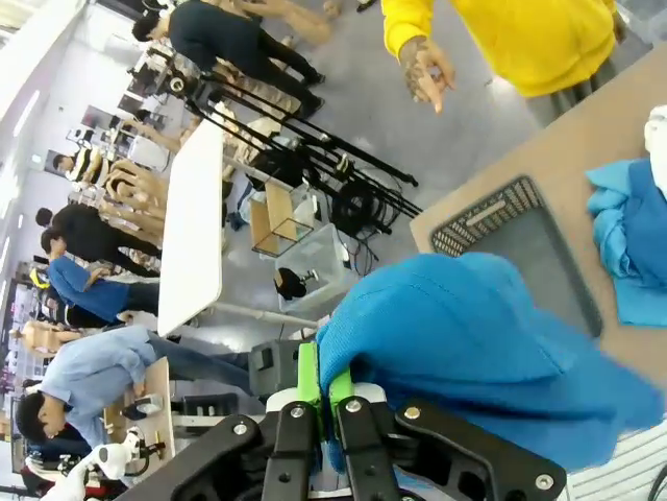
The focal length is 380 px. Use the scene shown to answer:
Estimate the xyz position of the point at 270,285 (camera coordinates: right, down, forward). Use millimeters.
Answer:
(-462, 237, 2739)

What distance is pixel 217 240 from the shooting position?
5.029ft

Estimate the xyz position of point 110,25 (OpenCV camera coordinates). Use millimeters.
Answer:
(-3946, -4032, 4972)

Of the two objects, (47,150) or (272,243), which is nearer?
(272,243)

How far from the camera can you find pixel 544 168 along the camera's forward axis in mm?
663

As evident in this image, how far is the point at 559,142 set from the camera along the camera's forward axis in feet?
2.126

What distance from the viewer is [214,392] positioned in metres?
2.881

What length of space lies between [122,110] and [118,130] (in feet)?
3.224

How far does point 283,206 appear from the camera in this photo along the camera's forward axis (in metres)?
2.371

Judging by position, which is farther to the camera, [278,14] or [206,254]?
[278,14]

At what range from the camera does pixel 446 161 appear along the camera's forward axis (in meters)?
1.881

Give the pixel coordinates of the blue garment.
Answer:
(469,334)

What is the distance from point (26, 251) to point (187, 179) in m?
4.996

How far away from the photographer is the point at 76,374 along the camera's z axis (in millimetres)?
1420

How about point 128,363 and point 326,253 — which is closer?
point 128,363

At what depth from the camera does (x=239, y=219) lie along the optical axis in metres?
3.172

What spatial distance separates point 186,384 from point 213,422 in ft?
5.637

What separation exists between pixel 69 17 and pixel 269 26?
3.763m

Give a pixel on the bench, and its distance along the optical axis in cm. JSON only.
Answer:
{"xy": [584, 137], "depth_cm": 61.0}
